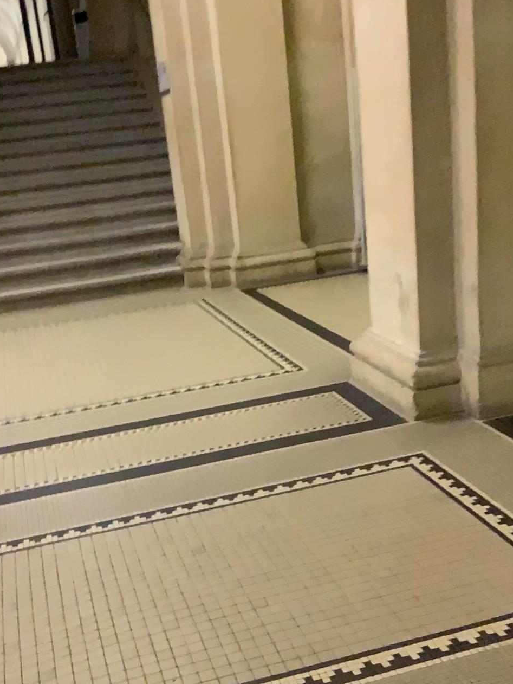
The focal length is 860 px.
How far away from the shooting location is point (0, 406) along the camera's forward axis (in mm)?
4545

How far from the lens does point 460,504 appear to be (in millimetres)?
2962

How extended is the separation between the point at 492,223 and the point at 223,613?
2.00 meters

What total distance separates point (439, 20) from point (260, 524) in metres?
2.10

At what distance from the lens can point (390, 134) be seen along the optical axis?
12.4ft

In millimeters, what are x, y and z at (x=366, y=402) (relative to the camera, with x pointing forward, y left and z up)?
(4023, -510, -282)

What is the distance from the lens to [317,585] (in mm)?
2553

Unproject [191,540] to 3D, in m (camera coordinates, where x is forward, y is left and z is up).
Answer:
(2.92, 0.22, -0.68)

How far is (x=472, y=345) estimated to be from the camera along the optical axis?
145 inches

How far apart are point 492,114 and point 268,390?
5.49ft

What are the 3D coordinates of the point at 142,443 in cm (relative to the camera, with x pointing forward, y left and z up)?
(384, 51, -45)

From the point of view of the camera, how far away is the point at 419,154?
3.70 meters

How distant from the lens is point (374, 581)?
2.54 metres

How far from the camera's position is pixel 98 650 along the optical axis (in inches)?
91.4

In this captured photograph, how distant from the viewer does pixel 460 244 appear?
143 inches
